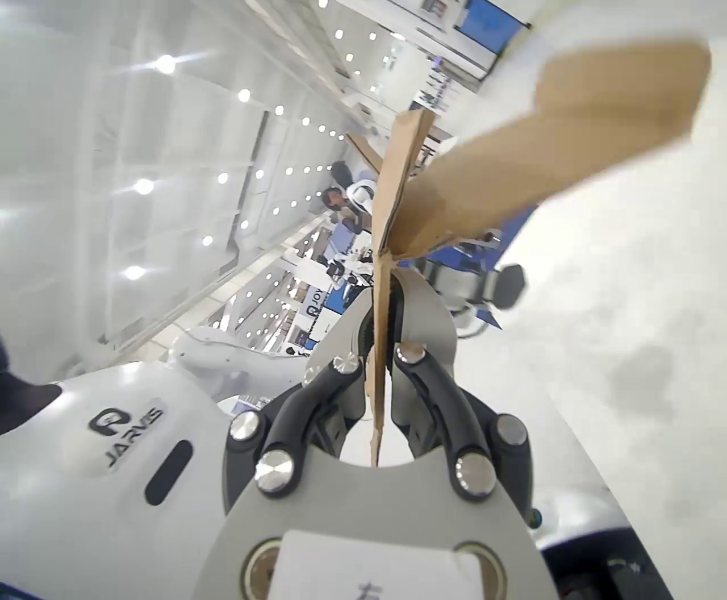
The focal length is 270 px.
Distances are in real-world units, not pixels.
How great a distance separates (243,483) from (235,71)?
5275 mm

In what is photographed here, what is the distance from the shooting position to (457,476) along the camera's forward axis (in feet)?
0.180

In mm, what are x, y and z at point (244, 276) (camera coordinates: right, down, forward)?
(-2687, -241, 5763)

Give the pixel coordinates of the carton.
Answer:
(568, 108)

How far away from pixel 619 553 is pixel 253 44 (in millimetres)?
5731

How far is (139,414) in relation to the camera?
0.268 m

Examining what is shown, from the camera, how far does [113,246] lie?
3.162m

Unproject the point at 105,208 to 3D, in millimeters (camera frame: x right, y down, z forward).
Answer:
(-3056, -919, 2908)

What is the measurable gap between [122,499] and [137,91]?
411.0 centimetres

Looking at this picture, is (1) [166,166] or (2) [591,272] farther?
(1) [166,166]

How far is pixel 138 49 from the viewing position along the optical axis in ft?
8.183

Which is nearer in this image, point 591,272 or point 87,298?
point 591,272

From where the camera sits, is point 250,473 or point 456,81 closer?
point 250,473

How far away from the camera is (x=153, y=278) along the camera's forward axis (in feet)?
12.974

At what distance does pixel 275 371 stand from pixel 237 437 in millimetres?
512

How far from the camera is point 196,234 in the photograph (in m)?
4.448

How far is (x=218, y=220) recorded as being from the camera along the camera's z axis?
15.778 feet

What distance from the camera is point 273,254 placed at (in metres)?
6.302
